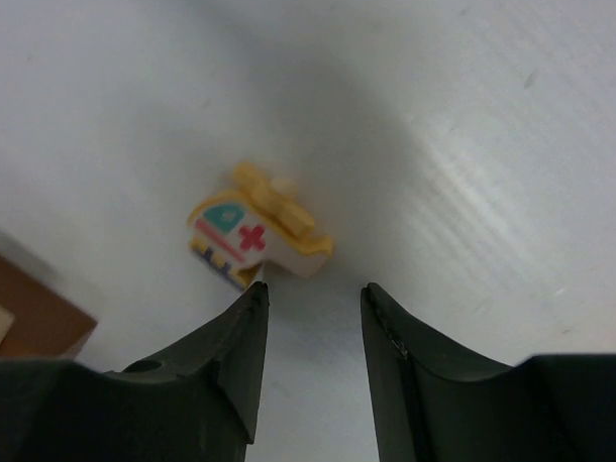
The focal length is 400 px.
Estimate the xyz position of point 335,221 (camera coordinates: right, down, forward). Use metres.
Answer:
(0.010, -0.004, 0.145)

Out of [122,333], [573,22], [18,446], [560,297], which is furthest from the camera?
[122,333]

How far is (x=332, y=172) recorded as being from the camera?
0.140m

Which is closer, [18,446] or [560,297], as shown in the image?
[18,446]

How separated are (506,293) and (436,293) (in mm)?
26

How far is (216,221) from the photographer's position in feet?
0.447

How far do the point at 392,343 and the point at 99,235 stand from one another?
0.404ft

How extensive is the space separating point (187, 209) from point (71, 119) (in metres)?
0.052

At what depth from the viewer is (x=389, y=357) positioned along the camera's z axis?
9.0 centimetres

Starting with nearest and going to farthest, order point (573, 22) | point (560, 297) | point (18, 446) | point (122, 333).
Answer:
point (18, 446), point (573, 22), point (560, 297), point (122, 333)

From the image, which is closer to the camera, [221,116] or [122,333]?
[221,116]

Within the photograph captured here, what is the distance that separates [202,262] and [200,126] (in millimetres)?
51

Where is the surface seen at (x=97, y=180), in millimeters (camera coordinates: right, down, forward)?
(-79, -19, 150)

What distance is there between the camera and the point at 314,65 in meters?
0.130

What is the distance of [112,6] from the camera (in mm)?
132

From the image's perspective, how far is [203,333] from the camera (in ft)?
0.319

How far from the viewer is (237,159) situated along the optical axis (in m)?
0.142

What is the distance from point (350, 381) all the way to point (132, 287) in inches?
3.81

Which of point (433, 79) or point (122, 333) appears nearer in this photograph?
point (433, 79)

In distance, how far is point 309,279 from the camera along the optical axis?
5.99 inches

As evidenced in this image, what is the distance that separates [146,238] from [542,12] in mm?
156

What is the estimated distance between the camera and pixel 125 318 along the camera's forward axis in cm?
16.6

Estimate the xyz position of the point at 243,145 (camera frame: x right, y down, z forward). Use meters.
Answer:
(-0.023, -0.030, 0.140)
